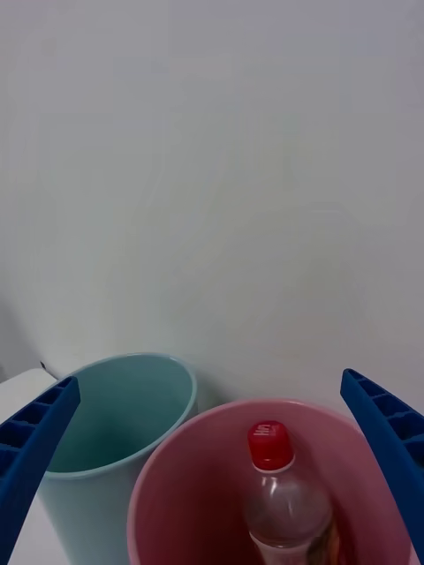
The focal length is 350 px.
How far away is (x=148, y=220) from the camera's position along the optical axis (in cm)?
33.6

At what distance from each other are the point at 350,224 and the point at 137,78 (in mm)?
212

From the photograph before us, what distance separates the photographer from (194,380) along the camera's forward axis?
1.049 ft

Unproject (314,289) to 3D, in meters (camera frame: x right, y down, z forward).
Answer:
(0.072, 0.003, 0.237)

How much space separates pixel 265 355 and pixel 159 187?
0.173 metres

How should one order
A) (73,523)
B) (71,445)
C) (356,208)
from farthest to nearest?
(71,445) → (73,523) → (356,208)

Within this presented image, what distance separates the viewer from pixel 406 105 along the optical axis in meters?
0.167

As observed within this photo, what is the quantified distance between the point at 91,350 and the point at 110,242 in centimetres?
23.3

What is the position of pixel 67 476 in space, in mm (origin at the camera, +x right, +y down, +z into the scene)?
(-99, 135, 242)

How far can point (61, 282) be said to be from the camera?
0.548 m

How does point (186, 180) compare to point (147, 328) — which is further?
point (147, 328)

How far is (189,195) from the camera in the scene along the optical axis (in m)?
0.287

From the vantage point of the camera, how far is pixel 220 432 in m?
0.277

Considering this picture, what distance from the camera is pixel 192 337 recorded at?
353 millimetres

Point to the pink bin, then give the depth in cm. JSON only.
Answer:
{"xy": [168, 495], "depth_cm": 24.5}

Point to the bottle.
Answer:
[280,508]

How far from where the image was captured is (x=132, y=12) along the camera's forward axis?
26.8 cm

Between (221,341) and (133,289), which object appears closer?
(221,341)

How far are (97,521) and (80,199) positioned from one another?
0.328 m
